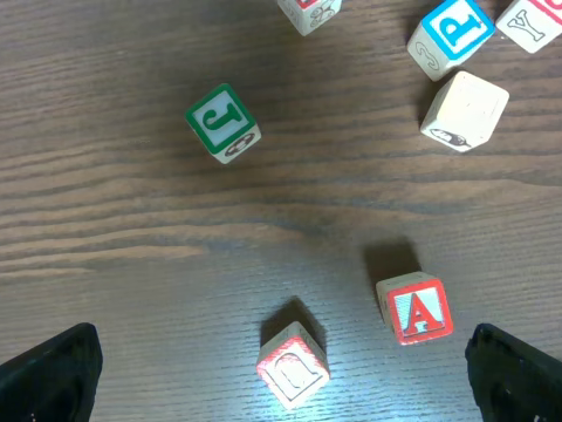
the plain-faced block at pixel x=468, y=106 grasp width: 3.4 centimetres
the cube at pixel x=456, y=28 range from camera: 20.2 centimetres
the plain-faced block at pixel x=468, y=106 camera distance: 20.0 centimetres
